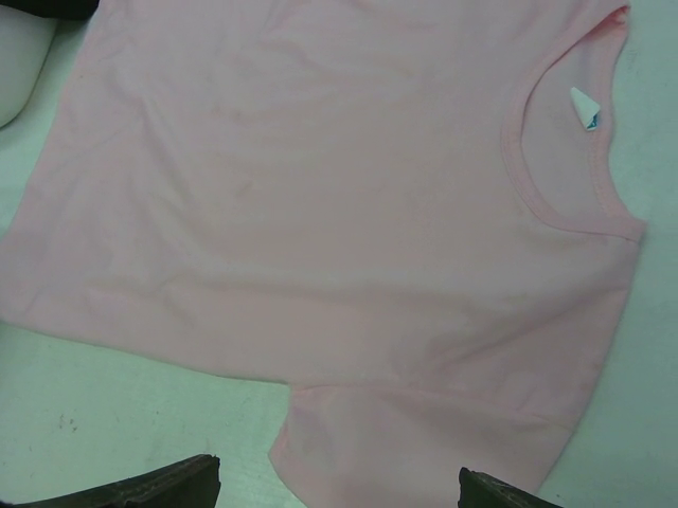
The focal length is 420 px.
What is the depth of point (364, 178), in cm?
31.2
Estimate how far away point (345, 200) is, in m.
0.312
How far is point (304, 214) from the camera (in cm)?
31.9
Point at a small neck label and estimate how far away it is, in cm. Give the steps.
Location: (584, 109)
Edges: (579, 89), (596, 129)
Size in the image = √((596 - 579)² + (129 - 89)²) = 43 px
Real size ≈ 3.0 cm
Distance from the camera = focal length × real size / size in the image = 420 × 3.0 / 43 = 29.3 cm
